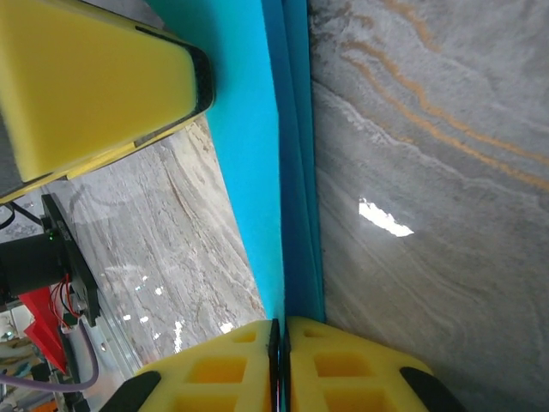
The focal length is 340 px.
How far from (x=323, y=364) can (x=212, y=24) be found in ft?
0.283

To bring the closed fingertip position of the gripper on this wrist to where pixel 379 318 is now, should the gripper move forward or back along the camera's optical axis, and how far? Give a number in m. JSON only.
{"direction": "back", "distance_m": 0.020}

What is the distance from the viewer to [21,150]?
6.5cm

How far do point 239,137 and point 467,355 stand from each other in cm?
7.1

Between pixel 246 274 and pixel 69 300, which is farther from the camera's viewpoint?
pixel 69 300

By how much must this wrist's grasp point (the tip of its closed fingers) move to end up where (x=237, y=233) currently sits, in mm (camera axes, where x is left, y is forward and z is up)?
(14, 17, 27)

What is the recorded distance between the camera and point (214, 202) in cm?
11.7

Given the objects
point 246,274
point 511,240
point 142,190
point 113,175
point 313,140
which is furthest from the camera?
point 113,175

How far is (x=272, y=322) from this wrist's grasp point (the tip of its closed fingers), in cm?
1.0

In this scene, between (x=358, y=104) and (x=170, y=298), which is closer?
(x=358, y=104)

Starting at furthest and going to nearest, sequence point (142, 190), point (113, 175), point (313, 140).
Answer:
point (113, 175), point (142, 190), point (313, 140)

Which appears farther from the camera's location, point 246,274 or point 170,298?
point 170,298

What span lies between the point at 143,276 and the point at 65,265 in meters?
0.244

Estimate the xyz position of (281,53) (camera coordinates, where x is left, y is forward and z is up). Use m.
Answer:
(-0.001, 0.071, 0.032)

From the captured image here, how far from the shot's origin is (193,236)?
136mm

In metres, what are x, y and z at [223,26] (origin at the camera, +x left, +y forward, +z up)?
(0.013, 0.083, 0.045)

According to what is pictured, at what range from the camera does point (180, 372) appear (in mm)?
64

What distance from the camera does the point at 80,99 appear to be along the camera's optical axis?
6.7 cm

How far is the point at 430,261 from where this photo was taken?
62 mm

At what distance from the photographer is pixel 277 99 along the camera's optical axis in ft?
0.245

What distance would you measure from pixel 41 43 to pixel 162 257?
0.123 metres

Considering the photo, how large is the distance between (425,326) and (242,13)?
79mm

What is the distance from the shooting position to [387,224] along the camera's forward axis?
67mm

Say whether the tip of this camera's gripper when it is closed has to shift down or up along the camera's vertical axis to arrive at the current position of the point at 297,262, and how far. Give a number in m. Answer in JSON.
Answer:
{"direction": "up", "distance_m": 0.022}

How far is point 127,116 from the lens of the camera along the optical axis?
7.3cm

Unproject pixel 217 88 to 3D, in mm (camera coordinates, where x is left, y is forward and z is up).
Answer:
(16, 92, 32)

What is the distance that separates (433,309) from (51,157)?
0.265ft
